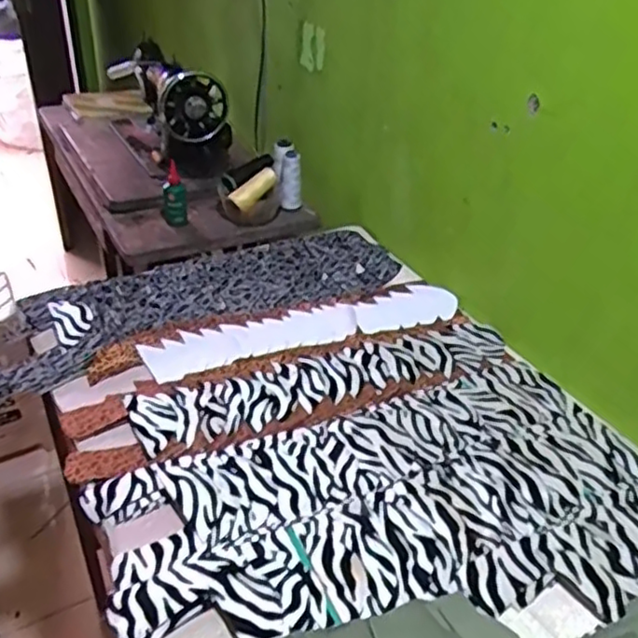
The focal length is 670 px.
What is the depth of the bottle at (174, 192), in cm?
125.5
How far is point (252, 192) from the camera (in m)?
1.268
